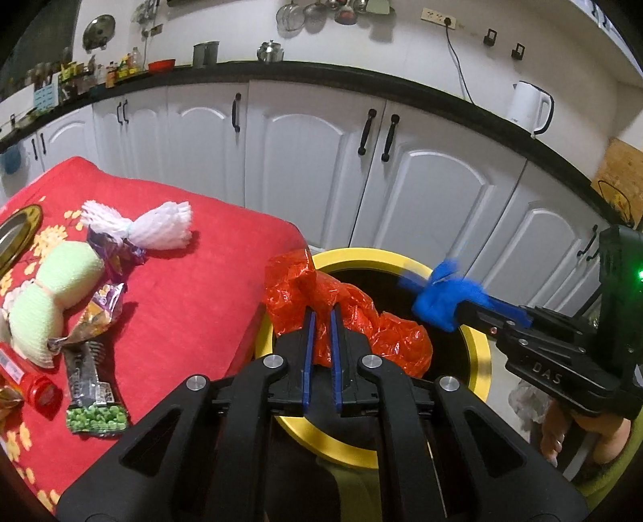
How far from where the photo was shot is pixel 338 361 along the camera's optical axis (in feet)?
0.269

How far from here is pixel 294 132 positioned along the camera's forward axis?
2.049ft

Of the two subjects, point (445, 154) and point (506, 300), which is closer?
point (445, 154)

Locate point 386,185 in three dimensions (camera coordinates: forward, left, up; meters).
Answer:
(0.630, -0.175, 0.189)

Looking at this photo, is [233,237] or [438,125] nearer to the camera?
[233,237]

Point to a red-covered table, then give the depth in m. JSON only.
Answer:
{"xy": [193, 281], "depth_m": 0.185}

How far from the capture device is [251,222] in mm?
264

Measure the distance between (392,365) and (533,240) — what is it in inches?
30.28

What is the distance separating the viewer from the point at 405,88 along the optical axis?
44.8cm

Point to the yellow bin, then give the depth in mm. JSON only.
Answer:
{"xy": [480, 353], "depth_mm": 234}

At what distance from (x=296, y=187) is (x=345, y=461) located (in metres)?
0.702

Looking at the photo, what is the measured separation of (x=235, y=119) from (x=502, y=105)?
3.560 feet

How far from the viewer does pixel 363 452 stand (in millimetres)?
151

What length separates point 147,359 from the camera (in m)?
0.128

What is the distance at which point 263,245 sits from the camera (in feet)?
0.802

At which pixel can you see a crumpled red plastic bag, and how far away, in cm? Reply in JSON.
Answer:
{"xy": [362, 321], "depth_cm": 12.5}

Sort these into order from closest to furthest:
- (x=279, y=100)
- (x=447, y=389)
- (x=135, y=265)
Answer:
1. (x=447, y=389)
2. (x=135, y=265)
3. (x=279, y=100)

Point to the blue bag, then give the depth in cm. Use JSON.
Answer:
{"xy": [440, 301], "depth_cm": 18.6}

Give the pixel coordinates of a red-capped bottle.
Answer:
(36, 386)

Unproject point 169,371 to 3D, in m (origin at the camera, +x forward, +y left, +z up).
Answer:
(0.129, 0.101, -0.077)

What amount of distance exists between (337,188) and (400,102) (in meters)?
0.300

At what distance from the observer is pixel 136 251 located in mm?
180
